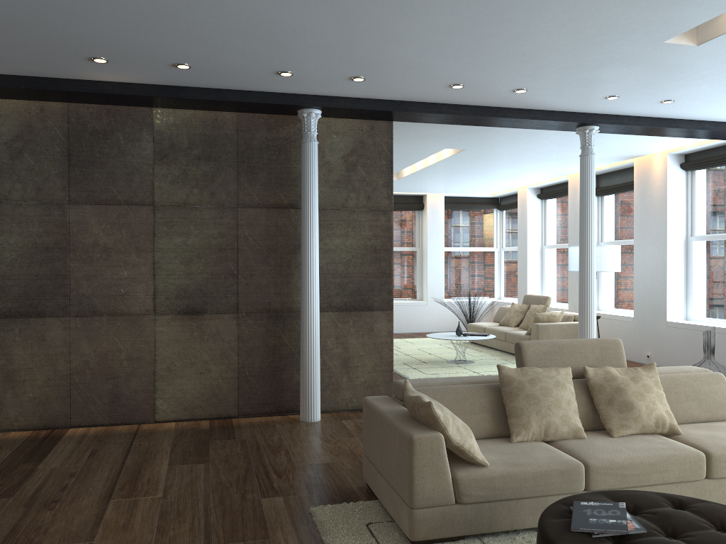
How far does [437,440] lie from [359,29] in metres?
2.64

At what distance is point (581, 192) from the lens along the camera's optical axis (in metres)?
6.59

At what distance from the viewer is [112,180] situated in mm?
5678

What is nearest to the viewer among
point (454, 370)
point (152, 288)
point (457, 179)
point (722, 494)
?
point (722, 494)

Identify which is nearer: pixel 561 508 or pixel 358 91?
pixel 561 508

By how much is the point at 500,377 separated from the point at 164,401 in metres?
3.31

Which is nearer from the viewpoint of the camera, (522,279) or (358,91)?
(358,91)

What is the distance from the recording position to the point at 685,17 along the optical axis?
3.93 meters

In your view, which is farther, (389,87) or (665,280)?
(665,280)

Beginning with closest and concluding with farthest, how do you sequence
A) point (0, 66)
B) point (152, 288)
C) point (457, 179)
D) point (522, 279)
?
point (0, 66), point (152, 288), point (457, 179), point (522, 279)

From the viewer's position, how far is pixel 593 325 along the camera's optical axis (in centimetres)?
655

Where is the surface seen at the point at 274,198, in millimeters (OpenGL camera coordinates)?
(-848, 705, -6037)

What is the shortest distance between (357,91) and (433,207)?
819cm

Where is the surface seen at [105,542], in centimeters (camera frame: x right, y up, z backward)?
(-135, -142, -328)

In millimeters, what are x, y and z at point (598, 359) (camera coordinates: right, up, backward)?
(1580, -589, -4227)

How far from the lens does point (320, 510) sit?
3.66 m

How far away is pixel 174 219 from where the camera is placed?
5.81 metres

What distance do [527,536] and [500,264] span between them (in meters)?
11.4

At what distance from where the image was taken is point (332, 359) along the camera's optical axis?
6187 mm

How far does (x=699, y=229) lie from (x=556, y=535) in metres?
7.40

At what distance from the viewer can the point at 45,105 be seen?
5538 millimetres

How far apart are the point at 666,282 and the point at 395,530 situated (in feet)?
22.4

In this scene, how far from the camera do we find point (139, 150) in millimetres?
5732
